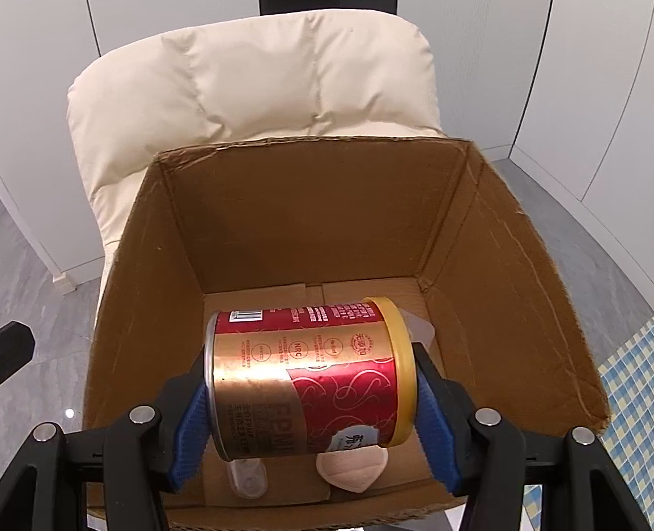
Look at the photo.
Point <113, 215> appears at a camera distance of 365 mm.
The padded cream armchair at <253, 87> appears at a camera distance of 408 mm.
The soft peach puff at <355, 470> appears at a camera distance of 294 mm.
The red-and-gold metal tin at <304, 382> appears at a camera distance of 95 mm.
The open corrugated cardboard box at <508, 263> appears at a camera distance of 275 mm.
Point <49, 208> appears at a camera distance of 726 mm.
